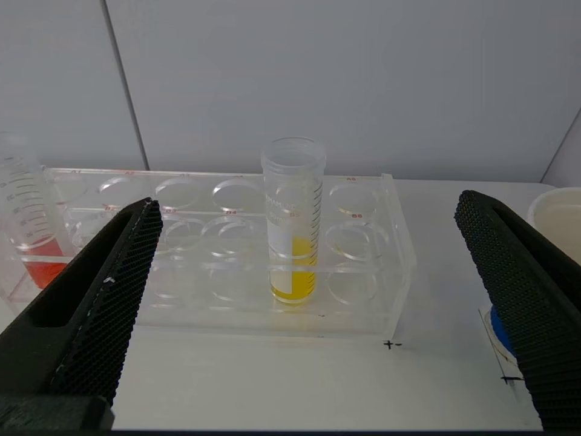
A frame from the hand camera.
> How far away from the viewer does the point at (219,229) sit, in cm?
approximately 28.7 cm
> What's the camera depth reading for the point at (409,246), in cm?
approximately 20.6 cm
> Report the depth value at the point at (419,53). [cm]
approximately 32.1 cm
